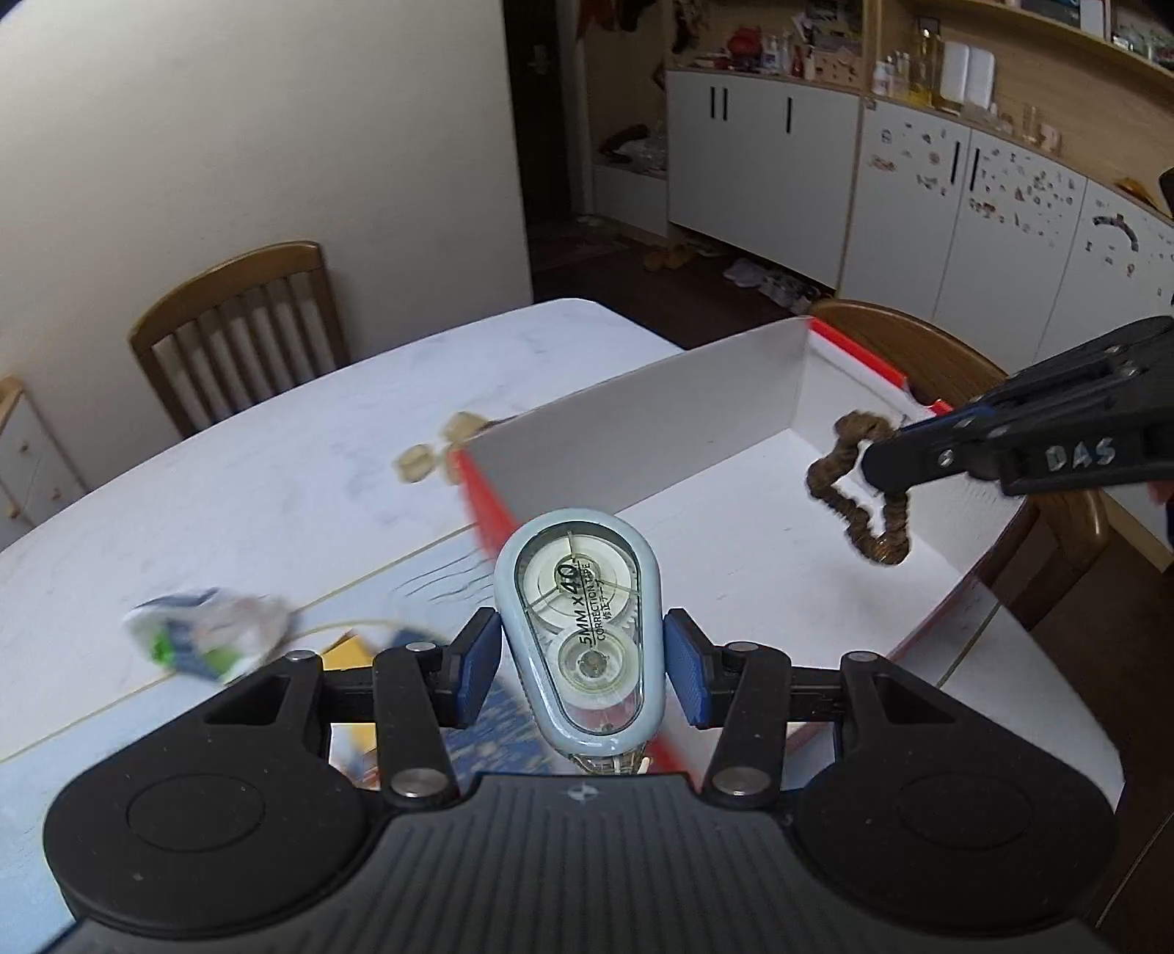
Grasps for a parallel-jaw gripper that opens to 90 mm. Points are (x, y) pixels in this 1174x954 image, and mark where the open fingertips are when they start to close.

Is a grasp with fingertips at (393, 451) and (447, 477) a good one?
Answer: Yes

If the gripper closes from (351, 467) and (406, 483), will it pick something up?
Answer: No

